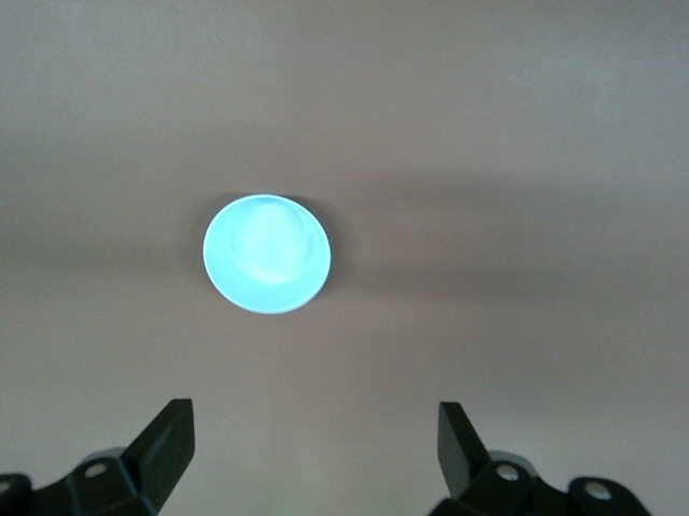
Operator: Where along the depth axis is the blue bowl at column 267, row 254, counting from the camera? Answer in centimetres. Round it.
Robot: 44 cm
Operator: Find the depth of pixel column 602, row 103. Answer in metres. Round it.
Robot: 0.41 m
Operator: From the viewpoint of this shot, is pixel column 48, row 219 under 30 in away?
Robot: yes
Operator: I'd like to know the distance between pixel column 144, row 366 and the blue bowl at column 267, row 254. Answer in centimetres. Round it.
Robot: 20 cm
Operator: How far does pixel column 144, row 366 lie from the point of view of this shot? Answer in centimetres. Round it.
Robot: 48 cm
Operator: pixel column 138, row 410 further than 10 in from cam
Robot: yes
